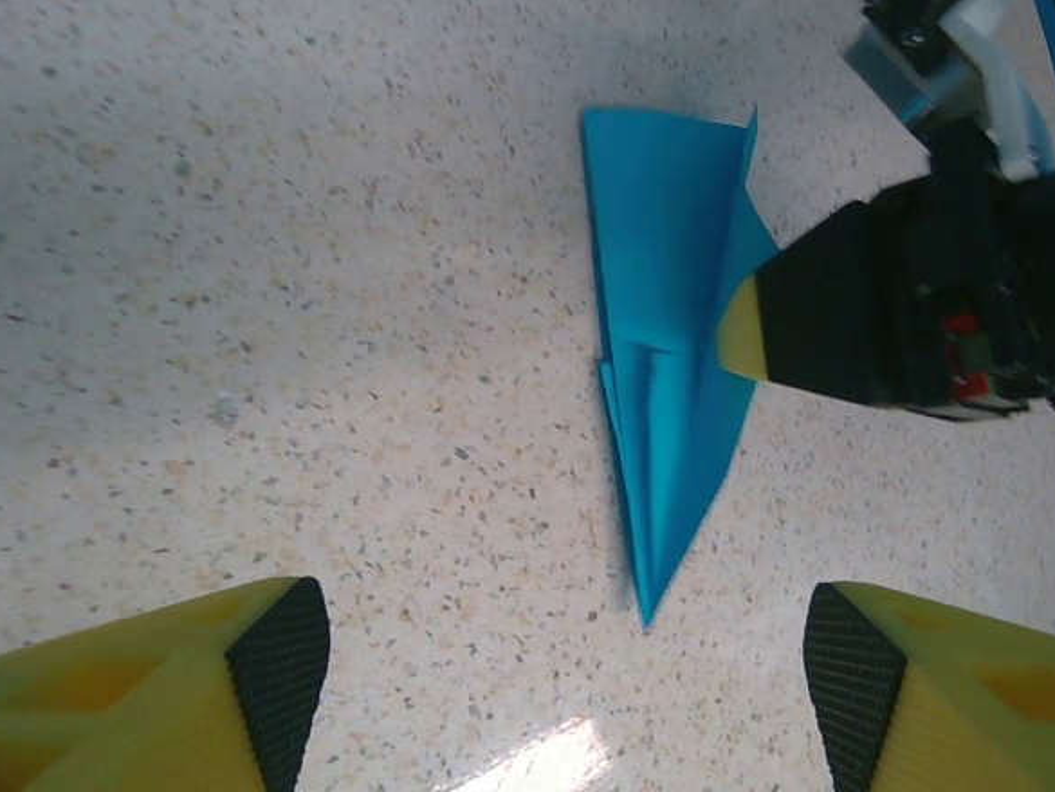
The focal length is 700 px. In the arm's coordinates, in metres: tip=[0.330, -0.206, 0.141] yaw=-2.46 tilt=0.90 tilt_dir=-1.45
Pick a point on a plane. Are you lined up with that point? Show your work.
Plane: at (673, 379)
Going straight down, the gripper lands at: (315, 574)
Offset right in the image ≈ 0.129 m
Offset up in the image ≈ 0.070 m
Image right, in the arm's axes = (cos(yaw), sin(yaw)) = (cos(-2.46), sin(-2.46)) = (-0.777, -0.630)
Image up, in the arm's axes = (-sin(yaw), cos(yaw)) = (0.630, -0.777)
Move = offset right * image right + offset up * image up = 0.129 * (-0.777, -0.630) + 0.070 * (0.630, -0.777) = (-0.056, -0.136) m
New position = tip + move = (0.330, -0.206) + (-0.056, -0.136) = (0.274, -0.342) m
Length of the move = sqrt((-0.056)^2 + (-0.136)^2) = 0.147 m
Lined up (within 0.02 m)? 0.147 >= 0.02, so no
